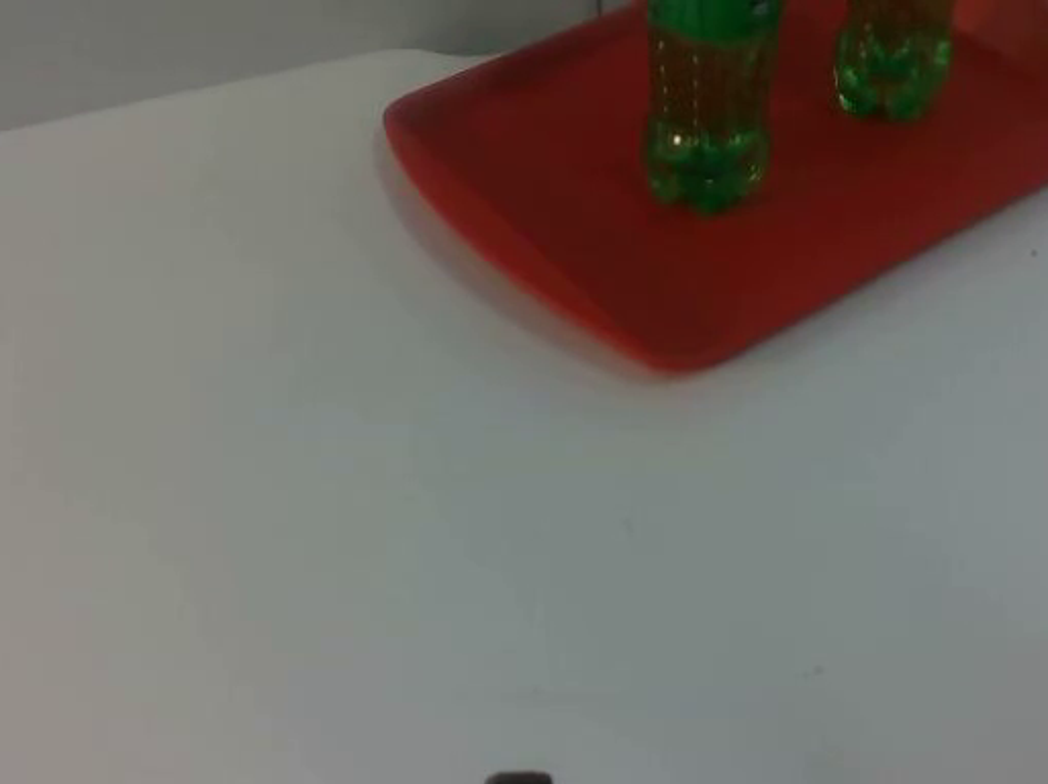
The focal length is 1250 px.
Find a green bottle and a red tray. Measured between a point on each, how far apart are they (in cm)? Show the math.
Green bottle: pixel (711, 45), depth ≈ 56.1 cm
Red tray: pixel (521, 143), depth ≈ 67.3 cm
Gap in the image plane ≈ 9.1 cm
Depth gap = 67.3 - 56.1 = 11.2 cm
Distance = √(gap in the image plane² + depth gap²) = √(9.1² + 11.2²) = 14.4 cm
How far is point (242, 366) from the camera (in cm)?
57.0
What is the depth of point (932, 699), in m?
0.457
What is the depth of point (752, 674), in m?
0.464
